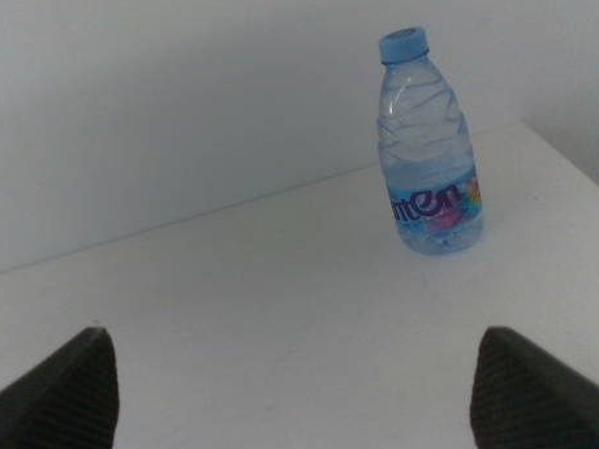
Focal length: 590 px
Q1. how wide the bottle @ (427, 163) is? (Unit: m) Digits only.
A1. 0.060

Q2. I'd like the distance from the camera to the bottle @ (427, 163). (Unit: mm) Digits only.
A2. 405

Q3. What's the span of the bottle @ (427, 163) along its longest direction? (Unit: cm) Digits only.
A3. 16.2

